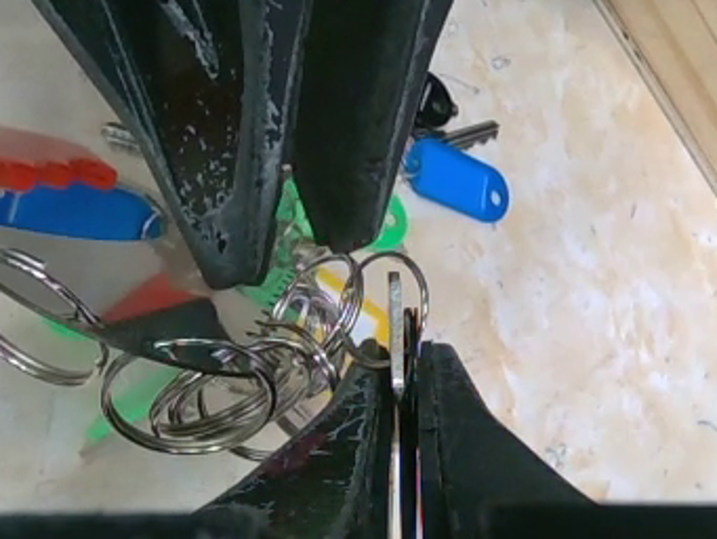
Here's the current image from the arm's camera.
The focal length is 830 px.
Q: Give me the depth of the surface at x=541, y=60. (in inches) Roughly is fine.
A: The range from the camera to the surface at x=541, y=60 is 13 inches.
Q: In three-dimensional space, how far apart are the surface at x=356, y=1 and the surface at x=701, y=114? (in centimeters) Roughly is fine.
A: The distance from the surface at x=356, y=1 to the surface at x=701, y=114 is 28 centimeters.
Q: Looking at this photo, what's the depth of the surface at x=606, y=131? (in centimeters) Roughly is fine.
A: The camera sees the surface at x=606, y=131 at a depth of 35 centimeters.
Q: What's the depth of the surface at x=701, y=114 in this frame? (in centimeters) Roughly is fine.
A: Looking through the camera, the surface at x=701, y=114 is about 37 centimeters away.
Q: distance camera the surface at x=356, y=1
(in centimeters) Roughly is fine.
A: The depth of the surface at x=356, y=1 is 14 centimeters.
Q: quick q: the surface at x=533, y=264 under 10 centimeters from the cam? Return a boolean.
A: False
